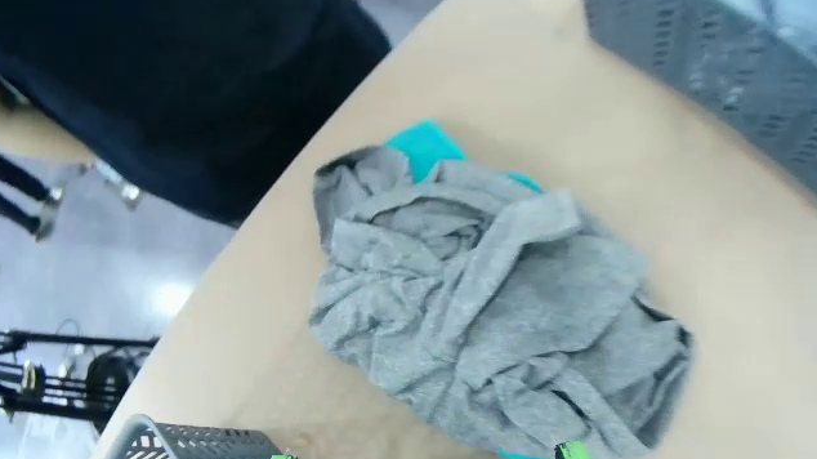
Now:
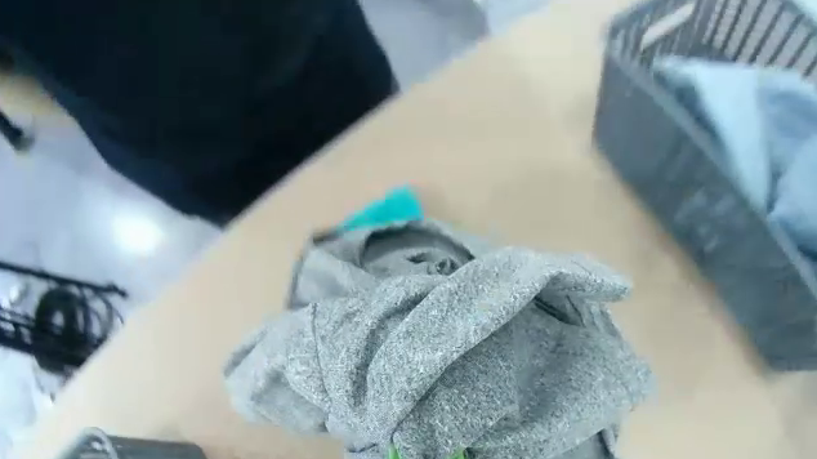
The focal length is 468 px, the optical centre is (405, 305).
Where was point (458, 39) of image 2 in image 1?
hidden
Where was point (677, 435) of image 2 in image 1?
[761, 296]
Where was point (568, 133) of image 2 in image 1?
[566, 36]
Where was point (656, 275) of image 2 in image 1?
[691, 142]
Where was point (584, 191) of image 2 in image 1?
[597, 82]
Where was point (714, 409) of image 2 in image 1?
[789, 262]
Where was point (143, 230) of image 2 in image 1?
[178, 281]
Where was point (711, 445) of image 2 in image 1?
[798, 300]
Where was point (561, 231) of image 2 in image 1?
[585, 122]
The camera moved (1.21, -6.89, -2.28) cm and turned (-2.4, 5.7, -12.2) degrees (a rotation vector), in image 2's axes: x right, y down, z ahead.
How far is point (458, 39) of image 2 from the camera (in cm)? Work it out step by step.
Same point in image 1: hidden, so can't triangulate
Depth ≈ 140.1 cm
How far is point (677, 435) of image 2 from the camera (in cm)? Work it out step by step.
Same point in image 1: (761, 296)
Lens distortion: too large to triangulate
Depth ≈ 31.7 cm
